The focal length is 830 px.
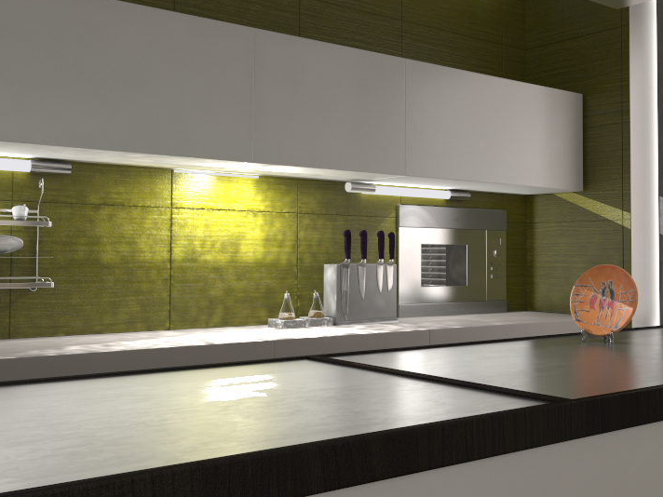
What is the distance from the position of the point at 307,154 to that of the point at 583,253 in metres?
1.54

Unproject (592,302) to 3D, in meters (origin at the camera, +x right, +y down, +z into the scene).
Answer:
(0.66, 0.14, 2.09)

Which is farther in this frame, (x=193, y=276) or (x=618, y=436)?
(x=193, y=276)

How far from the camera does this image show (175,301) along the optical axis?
281 centimetres

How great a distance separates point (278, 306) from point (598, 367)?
1.63 metres

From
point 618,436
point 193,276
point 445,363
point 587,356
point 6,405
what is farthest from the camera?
point 193,276

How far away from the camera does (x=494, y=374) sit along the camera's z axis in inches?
58.4

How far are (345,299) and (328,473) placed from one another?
213 cm

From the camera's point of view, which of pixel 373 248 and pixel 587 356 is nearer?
pixel 587 356

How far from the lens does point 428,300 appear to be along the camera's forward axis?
3.50m

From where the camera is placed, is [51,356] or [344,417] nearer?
[344,417]

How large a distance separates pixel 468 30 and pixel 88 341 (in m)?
2.21

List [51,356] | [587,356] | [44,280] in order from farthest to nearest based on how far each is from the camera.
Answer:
[44,280] → [51,356] → [587,356]

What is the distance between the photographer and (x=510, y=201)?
12.6ft

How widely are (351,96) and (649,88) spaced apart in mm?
1503

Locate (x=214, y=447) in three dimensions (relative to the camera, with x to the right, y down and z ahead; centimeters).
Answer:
(-13, 22, 92)

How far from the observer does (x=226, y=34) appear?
254cm

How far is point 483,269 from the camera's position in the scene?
3.71m

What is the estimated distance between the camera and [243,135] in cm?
258

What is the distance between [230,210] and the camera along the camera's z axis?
2.94 meters

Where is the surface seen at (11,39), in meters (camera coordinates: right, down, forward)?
(-0.84, -0.55, 2.16)

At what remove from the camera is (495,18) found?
3.79 m

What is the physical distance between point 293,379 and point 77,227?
1425 mm
